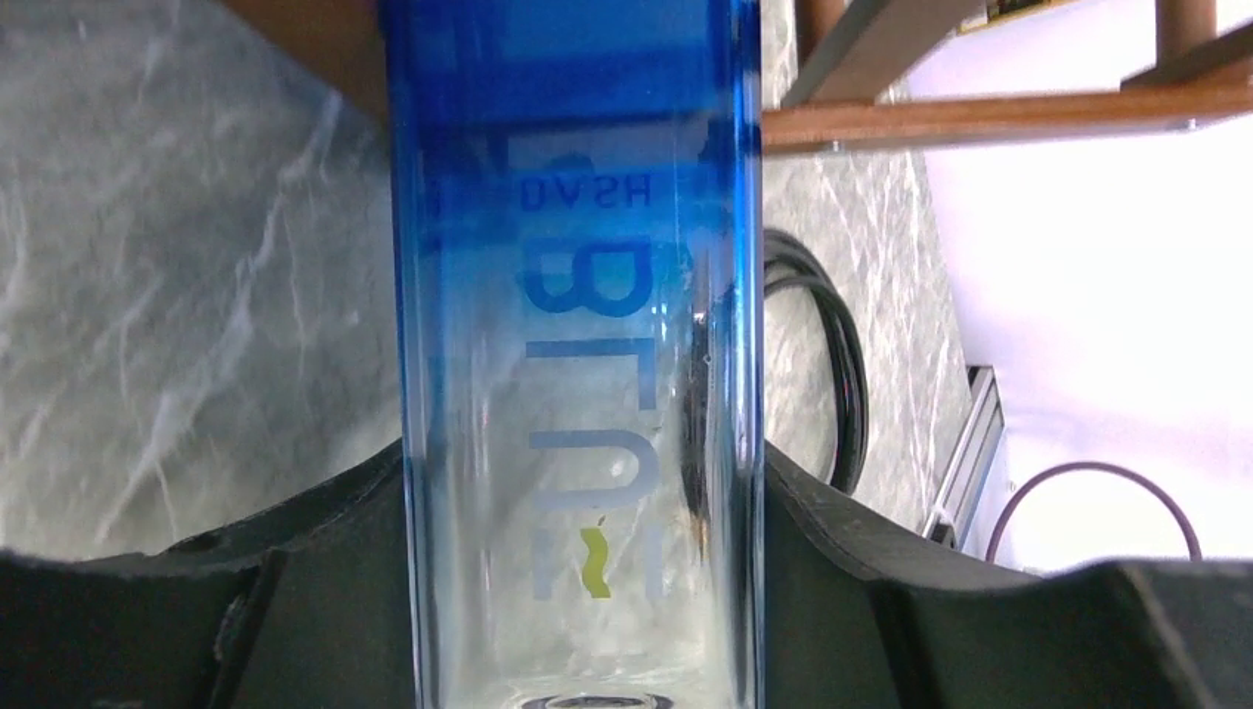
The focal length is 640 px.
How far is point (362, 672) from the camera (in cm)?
8.9
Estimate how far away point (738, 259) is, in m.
0.107
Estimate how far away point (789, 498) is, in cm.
9.7
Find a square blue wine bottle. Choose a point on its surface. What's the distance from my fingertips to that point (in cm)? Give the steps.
Where the fingertips would meet: pixel (598, 433), depth ≈ 14.9 cm
Square blue wine bottle: pixel (577, 139), depth ≈ 10.4 cm
Forward = object depth − fingertip depth = 10.4 − 14.9 = -4.5 cm
Right of the fingertips ≈ -0.2 cm
Down from the fingertips ≈ -5.3 cm
Straight-line distance = √(forward² + right² + down²) = √((-4.5)² + (-0.2)² + (-5.3)²) = 7.0 cm
